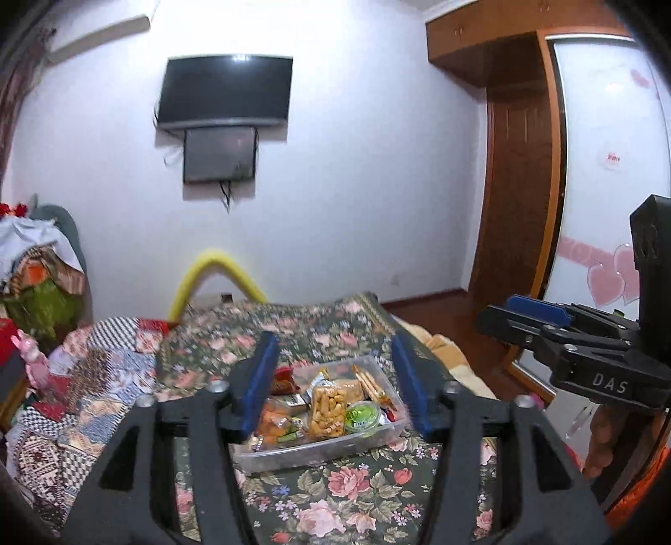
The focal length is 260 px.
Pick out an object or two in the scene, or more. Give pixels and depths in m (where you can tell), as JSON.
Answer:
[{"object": "wooden wardrobe", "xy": [520, 168], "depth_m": 1.538}, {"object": "patchwork quilt", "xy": [84, 377]}, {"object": "red packet", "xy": [285, 373], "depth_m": 0.355}, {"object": "floral bedspread", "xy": [336, 503]}, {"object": "wall television", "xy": [224, 90], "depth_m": 1.012}, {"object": "green round cup", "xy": [363, 415], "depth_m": 0.324}]

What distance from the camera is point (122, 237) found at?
1.081 meters

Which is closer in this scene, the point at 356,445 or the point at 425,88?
the point at 356,445

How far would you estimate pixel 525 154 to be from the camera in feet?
4.805

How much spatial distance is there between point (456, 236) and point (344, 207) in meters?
1.132

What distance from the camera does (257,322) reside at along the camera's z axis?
70.8cm

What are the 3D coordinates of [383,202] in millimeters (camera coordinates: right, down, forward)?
(320, -462, 1687)

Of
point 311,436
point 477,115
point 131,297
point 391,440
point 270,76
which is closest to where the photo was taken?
point 311,436

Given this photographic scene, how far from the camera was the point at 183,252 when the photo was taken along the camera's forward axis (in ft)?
4.193

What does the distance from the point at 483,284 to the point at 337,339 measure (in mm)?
1938

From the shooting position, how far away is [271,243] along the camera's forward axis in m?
1.481

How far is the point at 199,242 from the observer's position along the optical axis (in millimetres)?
1300

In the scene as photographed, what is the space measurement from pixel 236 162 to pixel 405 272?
1446mm

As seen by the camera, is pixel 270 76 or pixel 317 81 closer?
pixel 270 76

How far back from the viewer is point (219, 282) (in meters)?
1.418

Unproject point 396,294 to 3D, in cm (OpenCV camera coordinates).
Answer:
(48.0, 18.8, 201.7)

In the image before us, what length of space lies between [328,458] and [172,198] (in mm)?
1397

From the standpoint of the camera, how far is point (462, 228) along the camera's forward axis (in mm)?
2088
